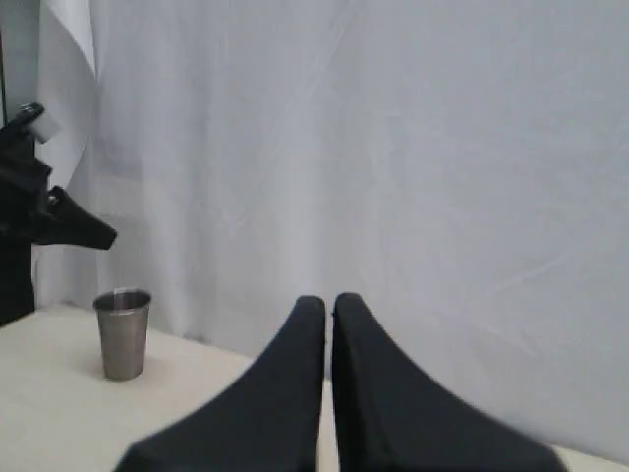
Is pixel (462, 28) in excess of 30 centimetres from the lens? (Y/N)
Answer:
Y
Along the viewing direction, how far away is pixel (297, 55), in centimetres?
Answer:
Depth: 76.1 centimetres.
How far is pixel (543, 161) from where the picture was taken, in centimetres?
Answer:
Looks like 66.6 centimetres.
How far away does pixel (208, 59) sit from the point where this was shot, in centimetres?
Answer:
81.9 centimetres or so.
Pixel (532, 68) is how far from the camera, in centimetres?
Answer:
About 64.7 centimetres from the camera.
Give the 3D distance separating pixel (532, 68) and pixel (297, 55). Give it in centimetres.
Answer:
My estimate is 33.9 centimetres.
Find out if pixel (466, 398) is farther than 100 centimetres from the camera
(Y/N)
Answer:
N
